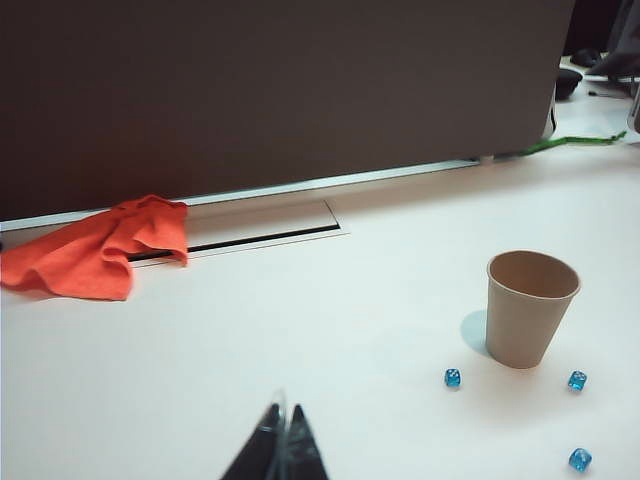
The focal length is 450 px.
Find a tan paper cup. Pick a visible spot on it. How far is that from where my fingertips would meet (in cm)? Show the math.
Where the fingertips would meet: pixel (284, 423), depth ~ 9.5 cm
Tan paper cup: pixel (534, 285), depth ~ 42.9 cm
Forward = object depth - fingertip depth = 42.9 - 9.5 = 33.4 cm
Right of the fingertips ~ 20.3 cm
Down from the fingertips ~ 0.4 cm
Distance = sqrt(forward**2 + right**2 + down**2) = sqrt(33.4**2 + 20.3**2 + 0.4**2) = 39.1 cm
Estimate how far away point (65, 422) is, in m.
0.394
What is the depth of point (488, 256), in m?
0.583
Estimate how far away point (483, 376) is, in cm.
42.3
